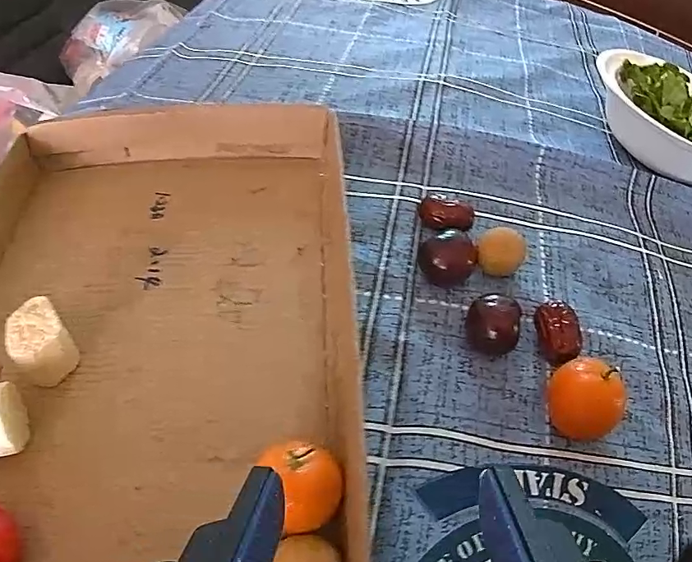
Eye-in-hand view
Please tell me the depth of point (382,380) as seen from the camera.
21.7 centimeters

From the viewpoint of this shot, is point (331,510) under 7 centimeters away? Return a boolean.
False

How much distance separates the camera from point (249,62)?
38.8 centimeters

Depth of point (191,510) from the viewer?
17.3 centimeters

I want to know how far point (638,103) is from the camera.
32.2 centimeters

